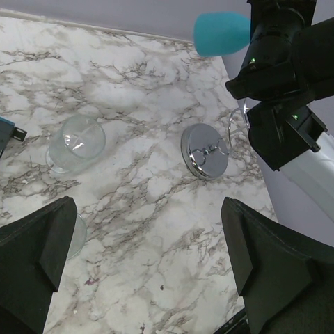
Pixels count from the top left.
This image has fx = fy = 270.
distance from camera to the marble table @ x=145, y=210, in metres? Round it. 0.55 metres.
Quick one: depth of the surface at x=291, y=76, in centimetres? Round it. The depth is 29 centimetres.
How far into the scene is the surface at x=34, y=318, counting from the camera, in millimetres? 98 millimetres, roughly.
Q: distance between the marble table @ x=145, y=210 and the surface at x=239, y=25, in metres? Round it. Just about 0.39 metres.
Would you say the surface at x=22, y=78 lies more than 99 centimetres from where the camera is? No.
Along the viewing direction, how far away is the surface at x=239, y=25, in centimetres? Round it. Roughly 49 centimetres from the viewpoint.
